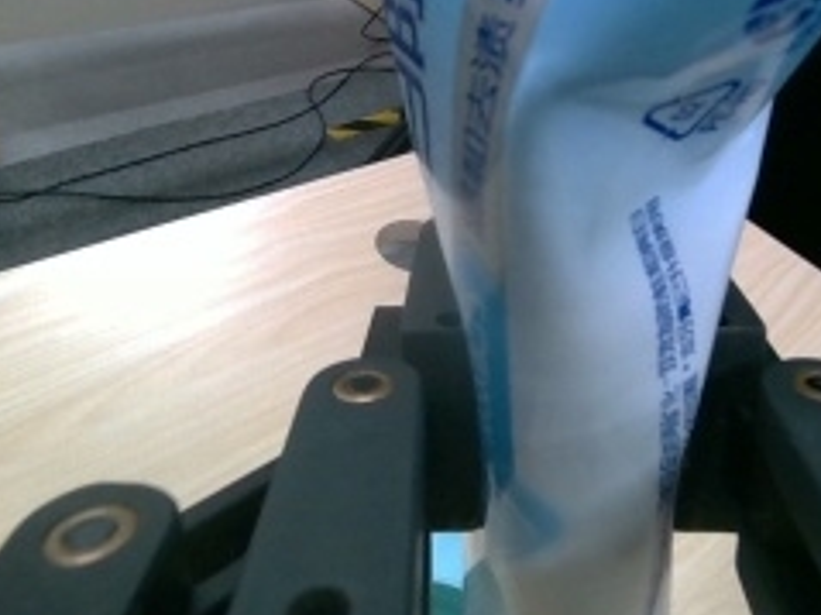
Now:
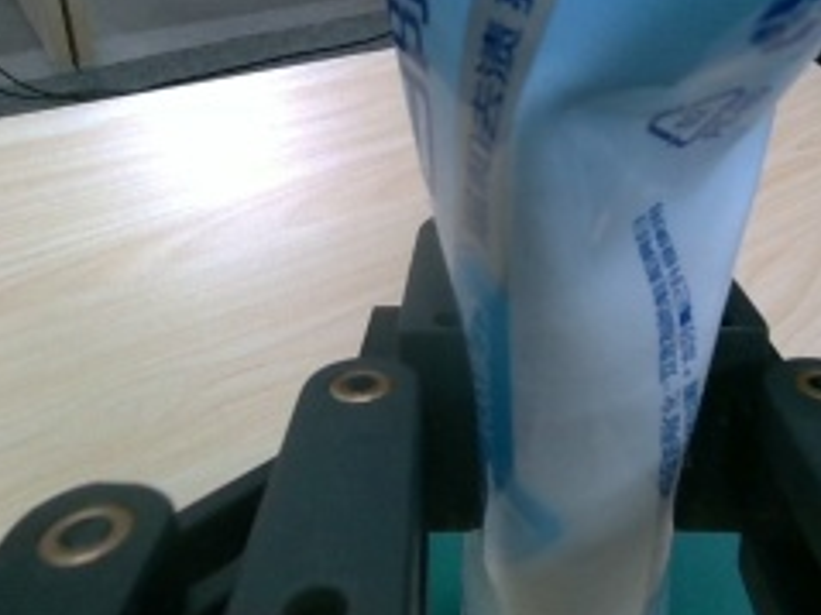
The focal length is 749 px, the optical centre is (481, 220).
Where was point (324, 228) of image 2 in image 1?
[227, 377]
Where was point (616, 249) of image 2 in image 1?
moved
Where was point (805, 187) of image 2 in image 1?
hidden
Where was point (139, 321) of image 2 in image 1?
[56, 489]
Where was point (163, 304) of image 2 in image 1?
[78, 469]
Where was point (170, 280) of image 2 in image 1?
[84, 444]
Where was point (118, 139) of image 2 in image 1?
[29, 306]
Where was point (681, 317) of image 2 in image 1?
on the gripper
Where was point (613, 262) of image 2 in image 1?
moved
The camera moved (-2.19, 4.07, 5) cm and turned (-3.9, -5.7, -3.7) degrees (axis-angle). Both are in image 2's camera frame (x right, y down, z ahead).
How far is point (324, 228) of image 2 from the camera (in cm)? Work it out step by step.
Match in image 1: (227, 377)
Lens distortion: small
Corrected for the turn = (227, 377) rotated by (3.9, 5.7, 3.7) degrees = (302, 307)
Parallax in y = 307 − 228 = 79 px
Pixels from centre = 307 − 220 = 87 px
Depth = (focal length × move down − pixels from centre × move ahead) ÷ parallax = (749 × 4.07 − 87 × 5) ÷ 79 = (3048.43 − 435) ÷ 79 = 2613.43 ÷ 79 = 33.1 cm
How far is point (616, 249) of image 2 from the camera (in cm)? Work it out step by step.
Match in image 1: it moved, so can't triangulate
Depth ≈ 6.0 cm
